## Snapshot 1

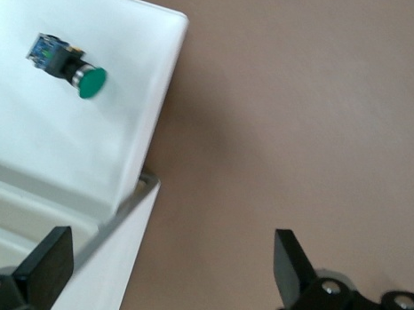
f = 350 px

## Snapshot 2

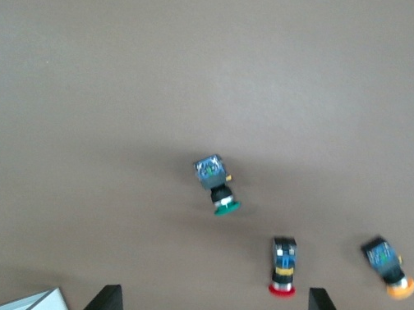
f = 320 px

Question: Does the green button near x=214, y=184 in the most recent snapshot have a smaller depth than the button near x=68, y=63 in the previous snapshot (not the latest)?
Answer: no

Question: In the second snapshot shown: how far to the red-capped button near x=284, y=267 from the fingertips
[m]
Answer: approx. 0.281 meters

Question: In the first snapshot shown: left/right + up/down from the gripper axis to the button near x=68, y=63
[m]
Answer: left by 0.124 meters, then up by 0.088 meters

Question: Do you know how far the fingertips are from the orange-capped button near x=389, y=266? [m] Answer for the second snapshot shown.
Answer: approx. 0.348 meters

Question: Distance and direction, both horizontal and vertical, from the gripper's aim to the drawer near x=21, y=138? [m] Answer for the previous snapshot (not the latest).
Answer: left by 0.197 meters, then up by 0.001 meters

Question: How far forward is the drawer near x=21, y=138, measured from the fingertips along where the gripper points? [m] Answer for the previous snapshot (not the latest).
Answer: approx. 0.242 meters

